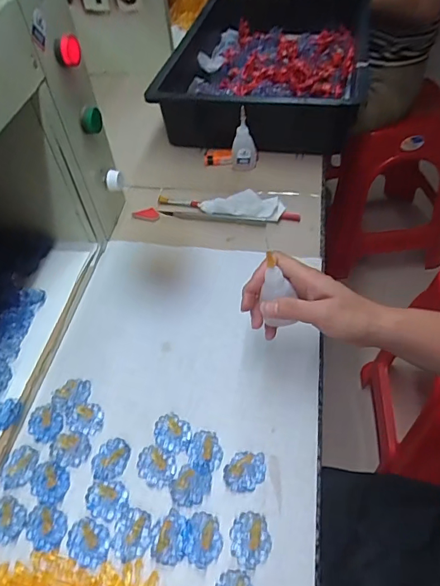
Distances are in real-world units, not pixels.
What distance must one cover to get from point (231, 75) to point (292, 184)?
266 millimetres

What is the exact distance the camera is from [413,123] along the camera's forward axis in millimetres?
1056

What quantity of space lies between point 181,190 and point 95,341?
0.266 metres

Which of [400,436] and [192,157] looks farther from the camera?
[400,436]

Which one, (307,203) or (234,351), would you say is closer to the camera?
(234,351)

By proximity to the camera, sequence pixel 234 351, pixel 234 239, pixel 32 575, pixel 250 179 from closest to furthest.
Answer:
pixel 32 575, pixel 234 351, pixel 234 239, pixel 250 179

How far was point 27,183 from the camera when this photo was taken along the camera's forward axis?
0.495m

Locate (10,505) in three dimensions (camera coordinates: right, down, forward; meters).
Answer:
(-0.177, 0.179, 0.377)

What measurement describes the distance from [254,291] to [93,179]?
27.1cm

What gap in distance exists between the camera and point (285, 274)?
389 mm

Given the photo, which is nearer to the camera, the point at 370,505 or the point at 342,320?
the point at 342,320

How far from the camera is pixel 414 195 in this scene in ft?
4.959

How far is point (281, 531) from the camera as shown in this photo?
35.0cm

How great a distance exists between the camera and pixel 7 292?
0.493 meters

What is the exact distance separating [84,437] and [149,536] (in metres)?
0.109

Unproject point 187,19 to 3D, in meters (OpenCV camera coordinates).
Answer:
(-0.070, -0.596, 0.975)

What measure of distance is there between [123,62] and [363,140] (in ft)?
1.868

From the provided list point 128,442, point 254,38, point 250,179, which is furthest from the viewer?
point 254,38

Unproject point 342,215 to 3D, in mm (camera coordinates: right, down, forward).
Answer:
(349, -221, 1278)

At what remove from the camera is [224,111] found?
597 mm

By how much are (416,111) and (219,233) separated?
0.731 meters

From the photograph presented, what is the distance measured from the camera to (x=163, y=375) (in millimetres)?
450

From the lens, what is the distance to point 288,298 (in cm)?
37.9
